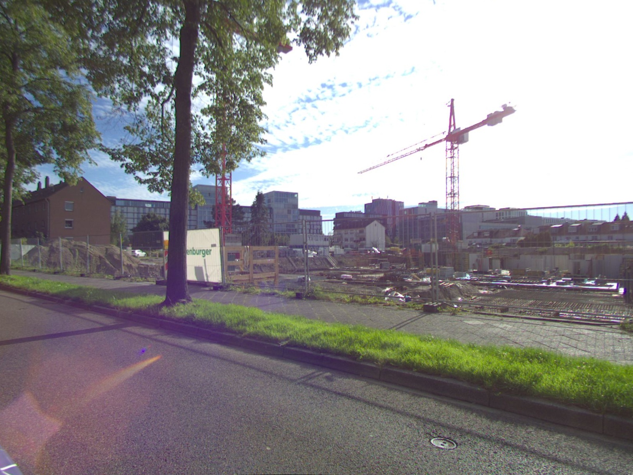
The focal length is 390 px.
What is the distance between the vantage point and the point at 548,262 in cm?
7065

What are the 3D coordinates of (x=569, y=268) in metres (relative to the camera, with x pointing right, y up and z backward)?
(41.28, -4.86, -68.02)

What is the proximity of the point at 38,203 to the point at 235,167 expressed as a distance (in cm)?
6552

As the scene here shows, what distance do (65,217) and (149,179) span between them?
59.9 meters

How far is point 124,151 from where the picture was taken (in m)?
10.5

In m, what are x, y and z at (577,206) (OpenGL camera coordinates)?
(4.33, 0.51, -6.92)

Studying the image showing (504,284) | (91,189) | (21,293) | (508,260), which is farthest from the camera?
(508,260)

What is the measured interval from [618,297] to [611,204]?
1332 inches

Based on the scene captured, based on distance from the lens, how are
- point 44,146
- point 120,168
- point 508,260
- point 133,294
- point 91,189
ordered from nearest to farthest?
point 120,168, point 133,294, point 44,146, point 91,189, point 508,260

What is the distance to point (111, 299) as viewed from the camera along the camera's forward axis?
9.61 metres

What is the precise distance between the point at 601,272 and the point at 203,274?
57.1 m

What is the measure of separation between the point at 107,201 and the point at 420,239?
68.0m

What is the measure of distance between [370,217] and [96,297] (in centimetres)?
756

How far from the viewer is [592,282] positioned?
160ft

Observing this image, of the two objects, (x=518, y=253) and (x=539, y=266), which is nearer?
(x=539, y=266)

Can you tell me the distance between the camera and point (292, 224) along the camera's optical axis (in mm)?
10798

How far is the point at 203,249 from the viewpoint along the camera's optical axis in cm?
1289

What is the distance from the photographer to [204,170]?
404 inches

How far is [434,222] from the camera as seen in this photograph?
8472mm

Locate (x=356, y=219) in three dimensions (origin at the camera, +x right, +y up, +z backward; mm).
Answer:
(926, 418, -9448)

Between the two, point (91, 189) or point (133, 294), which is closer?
point (133, 294)

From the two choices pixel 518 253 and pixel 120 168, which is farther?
pixel 518 253

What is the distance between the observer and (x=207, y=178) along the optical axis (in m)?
10.7
